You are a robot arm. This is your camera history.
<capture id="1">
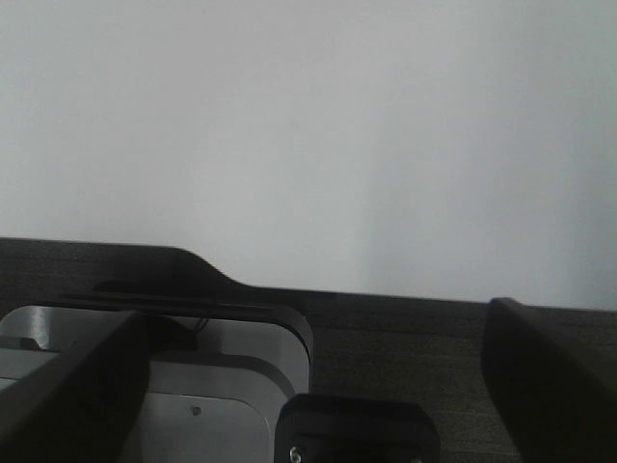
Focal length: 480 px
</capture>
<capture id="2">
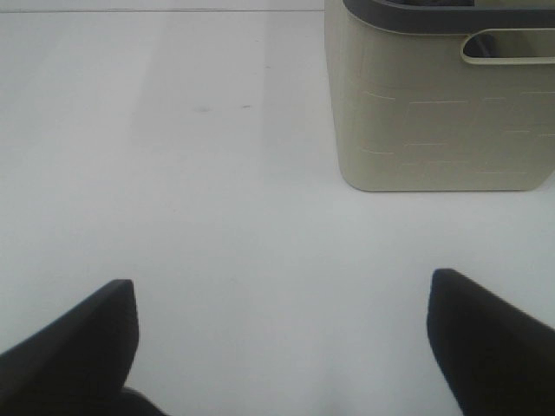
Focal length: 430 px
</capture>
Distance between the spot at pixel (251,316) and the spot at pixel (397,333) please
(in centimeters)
It's about 12.0 cm.
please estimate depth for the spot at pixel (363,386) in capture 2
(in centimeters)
Roughly 32.7 cm.
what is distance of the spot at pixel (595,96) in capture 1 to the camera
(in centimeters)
The camera is 30.5 cm from the spot at pixel (595,96) in capture 1.
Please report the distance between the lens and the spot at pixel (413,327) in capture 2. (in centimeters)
Close to 35.4 cm.
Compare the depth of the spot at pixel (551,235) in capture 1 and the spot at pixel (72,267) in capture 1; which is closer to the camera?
Pretty sure it's the spot at pixel (551,235) in capture 1.
